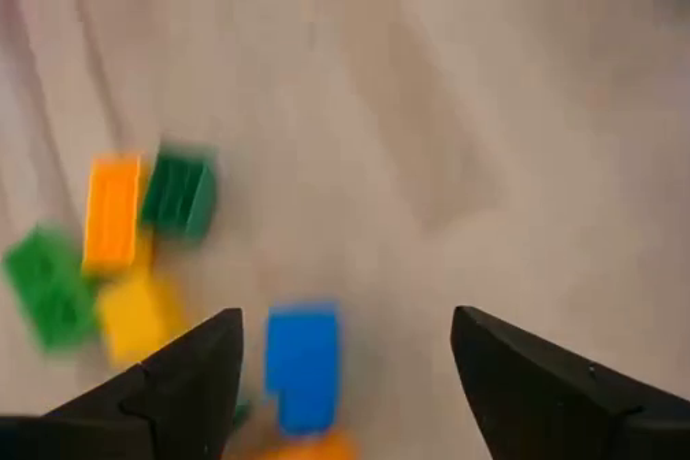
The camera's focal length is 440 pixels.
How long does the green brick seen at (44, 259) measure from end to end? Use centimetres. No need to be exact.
7 centimetres
